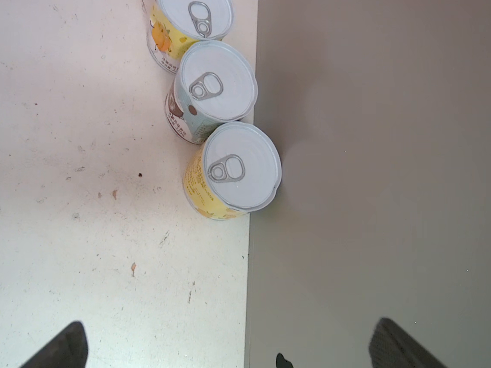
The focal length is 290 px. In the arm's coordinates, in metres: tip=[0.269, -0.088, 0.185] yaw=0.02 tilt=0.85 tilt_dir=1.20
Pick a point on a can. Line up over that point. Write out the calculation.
Can: pixel (191, 15)
Going straight down, the gripper lands at: (141, 299)
Error right in the image ≈ 0.017 m
Error up in the image ≈ 0.230 m
Image right, in the arm's axes = (cos(yaw), sin(yaw)) = (cos(0.02), sin(0.02)) = (1.000, 0.020)
Image up, in the arm's axes = (-sin(yaw), cos(yaw)) = (-0.020, 1.000)
Move = error right × image right + error up × image up = 0.017 × (1.000, 0.020) + 0.230 × (-0.020, 1.000) = (0.012, 0.230) m
Target = tip + move = (0.269, -0.088) + (0.012, 0.230) = (0.281, 0.142) m
Distance to move = √(0.012² + 0.230²) = 0.230 m
Lined up to begin with (within 0.02 m)? 0.230 ≥ 0.02, so no
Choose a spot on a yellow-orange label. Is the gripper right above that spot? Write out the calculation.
Yellow-orange label: pixel (211, 207)
Going straight down, the gripper lands at: (141, 299)
Error right in the image ≈ 0.049 m
Error up in the image ≈ 0.071 m
Image right, in the arm's axes = (cos(yaw), sin(yaw)) = (cos(0.02), sin(0.02)) = (1.000, 0.020)
Image up, in the arm's axes = (-sin(yaw), cos(yaw)) = (-0.020, 1.000)
Move = error right × image right + error up × image up = 0.049 × (1.000, 0.020) + 0.071 × (-0.020, 1.000) = (0.048, 0.072) m
Target = tip + move = (0.269, -0.088) + (0.048, 0.072) = (0.317, -0.016) m
Distance to move = √(0.048² + 0.072²) = 0.087 m
Lined up (within 0.02 m)? 0.087 ≥ 0.02, so no
